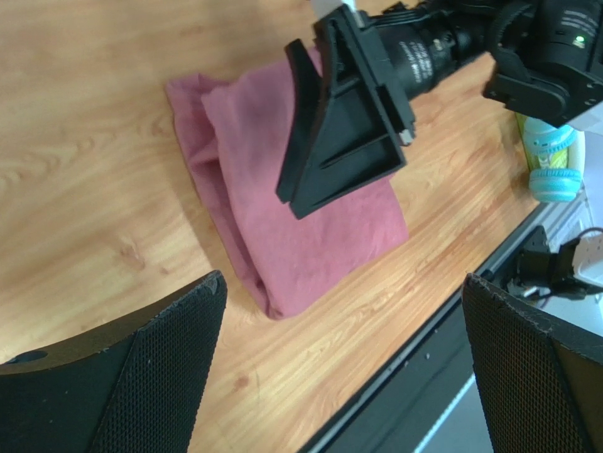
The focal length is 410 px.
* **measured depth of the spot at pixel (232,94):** 39.7 centimetres
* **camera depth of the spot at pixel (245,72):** 42.0 centimetres
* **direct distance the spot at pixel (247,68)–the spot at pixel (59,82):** 16.7 centimetres
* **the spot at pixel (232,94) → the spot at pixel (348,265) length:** 22.3 centimetres
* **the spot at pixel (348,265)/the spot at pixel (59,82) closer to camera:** The spot at pixel (59,82)
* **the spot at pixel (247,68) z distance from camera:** 42.8 centimetres
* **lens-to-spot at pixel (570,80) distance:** 25.0 centimetres
